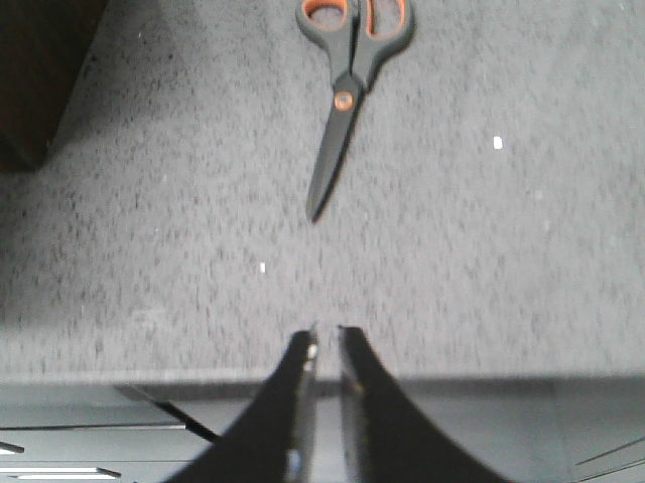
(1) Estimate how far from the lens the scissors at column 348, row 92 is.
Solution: Approximately 29.5cm
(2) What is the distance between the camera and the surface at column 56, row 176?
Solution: Approximately 28.9cm
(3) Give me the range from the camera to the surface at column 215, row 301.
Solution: Approximately 24.0cm
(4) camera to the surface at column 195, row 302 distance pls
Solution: Approximately 24.0cm
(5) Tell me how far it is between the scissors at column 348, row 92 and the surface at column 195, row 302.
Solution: Approximately 15.1cm
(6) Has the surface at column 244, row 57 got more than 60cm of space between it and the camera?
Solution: No
